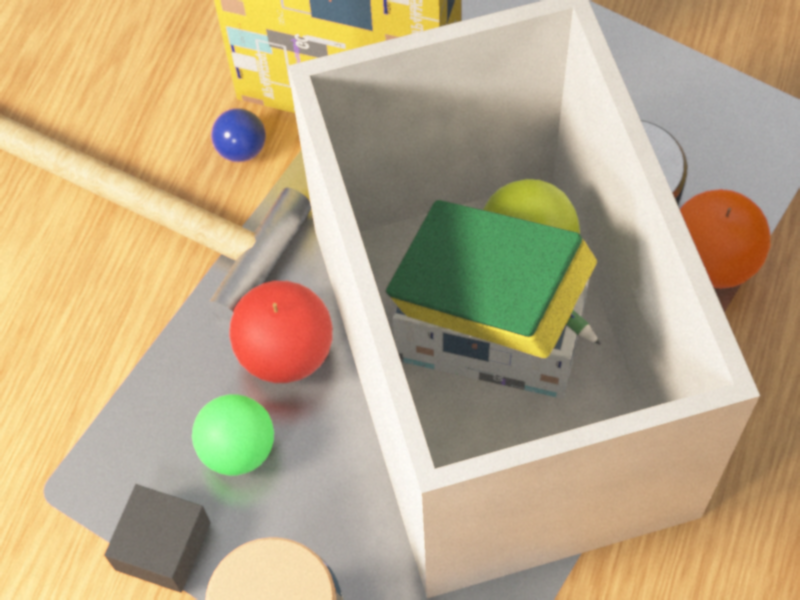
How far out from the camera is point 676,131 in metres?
1.178

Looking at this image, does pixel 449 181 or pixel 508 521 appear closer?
pixel 508 521

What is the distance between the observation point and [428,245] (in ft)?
3.128

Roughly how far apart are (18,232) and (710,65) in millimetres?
569

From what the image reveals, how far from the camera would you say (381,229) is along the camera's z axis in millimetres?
1144

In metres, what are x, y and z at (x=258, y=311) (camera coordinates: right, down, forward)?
(-0.100, 0.008, 1.044)

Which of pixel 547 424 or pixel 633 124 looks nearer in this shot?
pixel 633 124

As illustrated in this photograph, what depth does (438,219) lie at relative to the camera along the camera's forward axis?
0.961 m

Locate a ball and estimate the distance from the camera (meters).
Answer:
[238, 135], 1.144 meters

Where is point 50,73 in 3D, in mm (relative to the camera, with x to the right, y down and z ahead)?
(-289, -187, 1224)

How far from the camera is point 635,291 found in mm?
1003

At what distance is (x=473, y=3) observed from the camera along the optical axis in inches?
48.85

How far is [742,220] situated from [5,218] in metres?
0.564

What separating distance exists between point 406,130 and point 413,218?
124 mm

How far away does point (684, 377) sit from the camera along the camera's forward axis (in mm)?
941

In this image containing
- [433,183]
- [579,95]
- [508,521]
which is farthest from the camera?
[433,183]

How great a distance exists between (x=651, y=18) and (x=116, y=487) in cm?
57.7

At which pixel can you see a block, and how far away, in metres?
(158, 538), 1.002 metres

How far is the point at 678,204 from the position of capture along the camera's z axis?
44.90 inches
